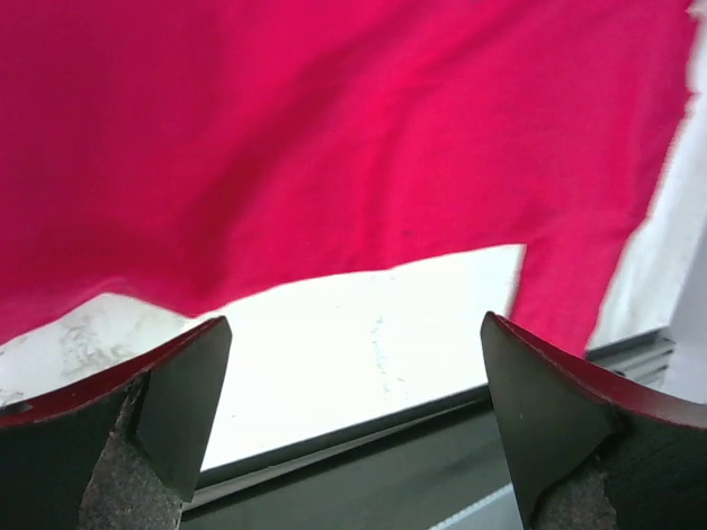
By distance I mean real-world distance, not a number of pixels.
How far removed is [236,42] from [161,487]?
0.18 meters

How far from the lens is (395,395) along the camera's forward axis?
338mm

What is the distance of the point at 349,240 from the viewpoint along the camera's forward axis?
0.865ft

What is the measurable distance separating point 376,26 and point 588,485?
225mm

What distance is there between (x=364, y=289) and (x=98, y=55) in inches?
7.26

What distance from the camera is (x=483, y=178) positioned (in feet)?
1.04

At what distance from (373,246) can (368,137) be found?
0.07m

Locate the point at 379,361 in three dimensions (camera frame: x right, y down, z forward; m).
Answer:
(0.019, 0.070, 0.316)

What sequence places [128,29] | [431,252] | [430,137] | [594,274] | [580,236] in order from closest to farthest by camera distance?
[128,29] → [430,137] → [431,252] → [580,236] → [594,274]

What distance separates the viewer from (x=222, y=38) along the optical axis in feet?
0.62

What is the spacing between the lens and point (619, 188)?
43.7cm

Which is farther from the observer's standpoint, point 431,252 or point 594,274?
point 594,274

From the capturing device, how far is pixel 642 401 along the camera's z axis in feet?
0.24

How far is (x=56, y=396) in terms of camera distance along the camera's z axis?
8.1 cm

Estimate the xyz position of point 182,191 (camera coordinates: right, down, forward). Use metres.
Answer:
(-0.077, -0.033, 0.199)

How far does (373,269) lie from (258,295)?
0.08 meters

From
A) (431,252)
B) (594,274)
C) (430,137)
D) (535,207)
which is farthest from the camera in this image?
(594,274)

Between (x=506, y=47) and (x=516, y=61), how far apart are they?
0.051 feet

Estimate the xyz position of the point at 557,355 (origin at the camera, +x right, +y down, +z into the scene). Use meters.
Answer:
(0.048, 0.021, 0.102)

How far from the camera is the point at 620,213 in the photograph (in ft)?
1.49

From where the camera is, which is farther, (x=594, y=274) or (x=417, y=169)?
(x=594, y=274)

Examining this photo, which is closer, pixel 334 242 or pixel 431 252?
pixel 334 242

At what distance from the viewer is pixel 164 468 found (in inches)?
3.85
